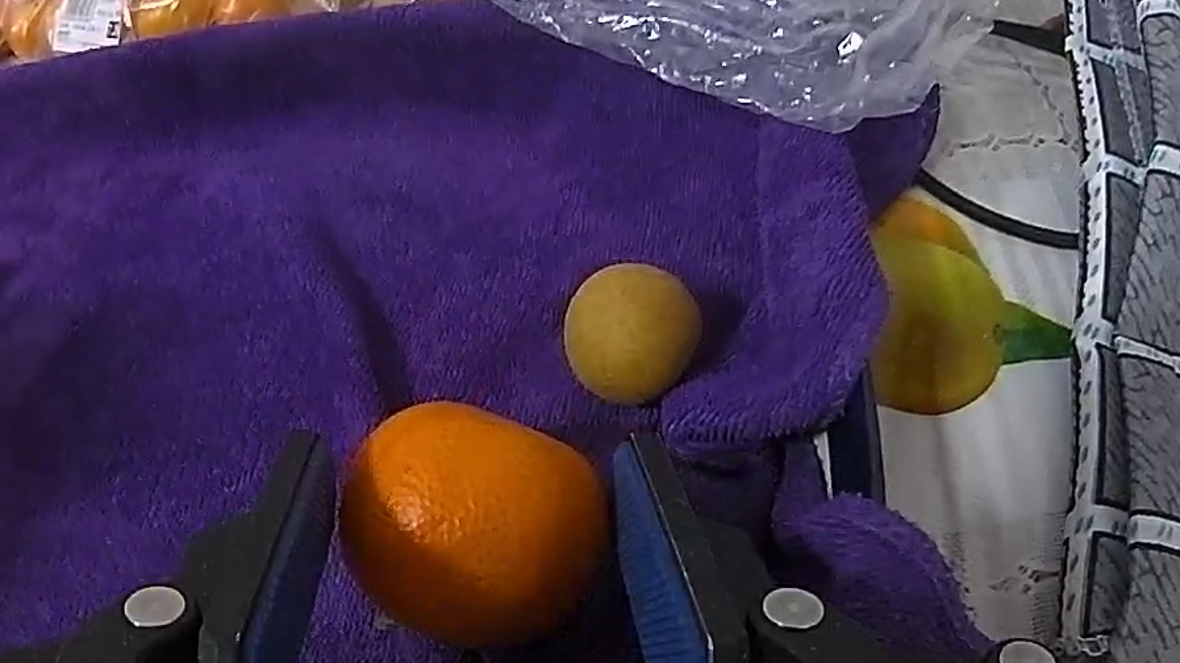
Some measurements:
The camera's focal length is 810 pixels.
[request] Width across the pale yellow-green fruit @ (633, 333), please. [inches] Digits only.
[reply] 1.0
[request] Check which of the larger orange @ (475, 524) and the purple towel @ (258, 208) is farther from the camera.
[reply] purple towel
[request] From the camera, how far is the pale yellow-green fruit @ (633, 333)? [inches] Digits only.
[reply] 5.8
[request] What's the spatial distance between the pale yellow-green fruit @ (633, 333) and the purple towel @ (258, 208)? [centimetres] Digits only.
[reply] 12.4
